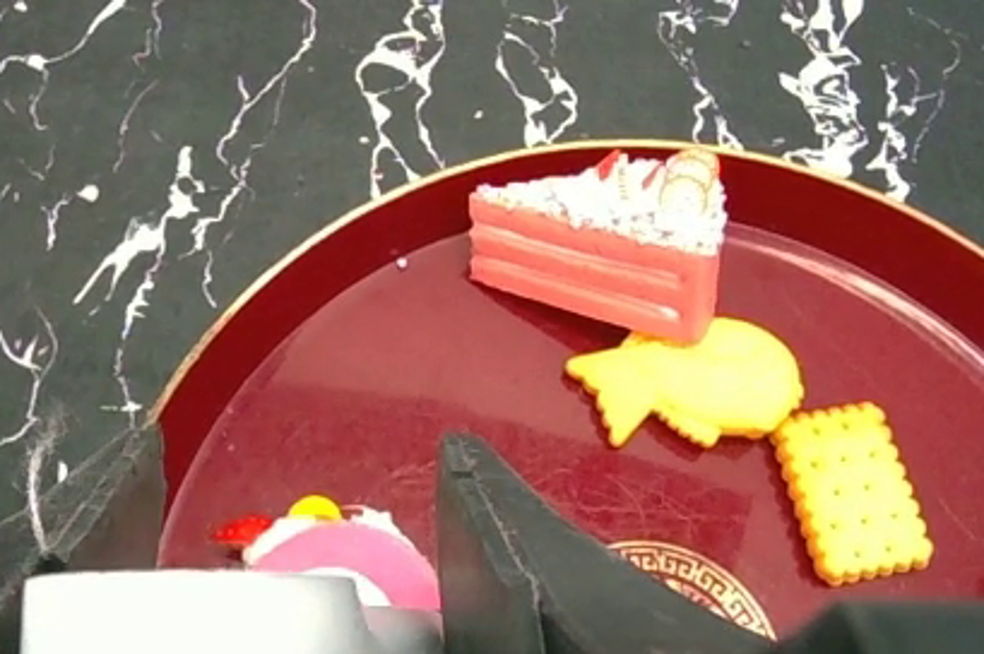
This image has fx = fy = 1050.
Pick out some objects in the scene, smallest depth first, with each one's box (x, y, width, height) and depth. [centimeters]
- pink cake slice: [469, 149, 255, 192], 28.1 cm
- yellow square biscuit: [772, 402, 161, 182], 28.3 cm
- yellow fish-shaped cracker: [565, 317, 239, 130], 29.0 cm

